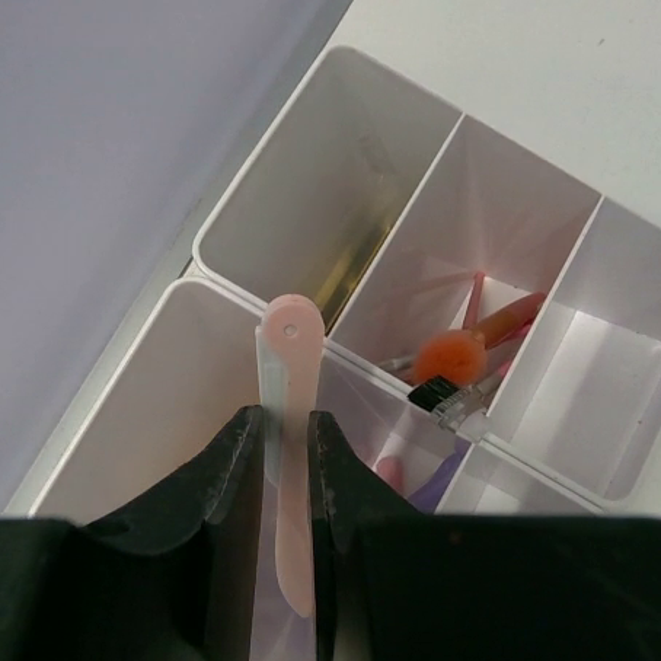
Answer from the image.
1. How far is the fingertip position from the box at (287, 191)?
From the fingertips, the distance to the box at (287, 191) comes to 9.6 cm.
